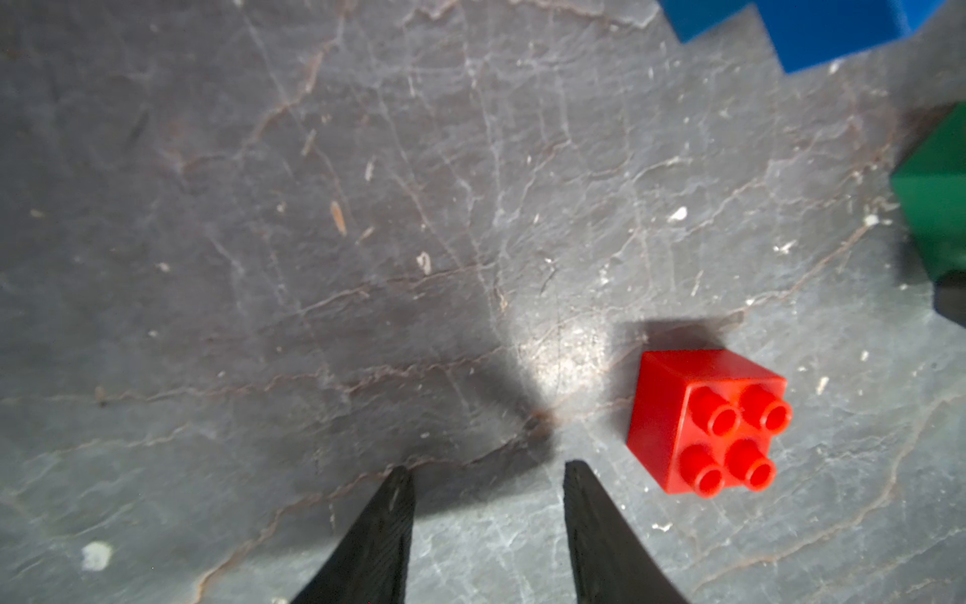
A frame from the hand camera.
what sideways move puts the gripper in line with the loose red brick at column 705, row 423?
Approximately 2.2 inches right.

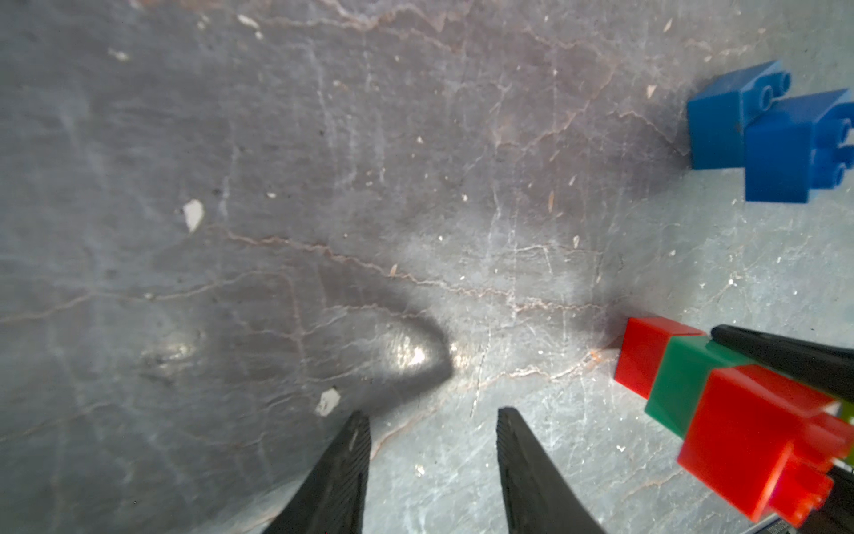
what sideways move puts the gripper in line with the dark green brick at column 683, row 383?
Approximately 3.9 inches right.

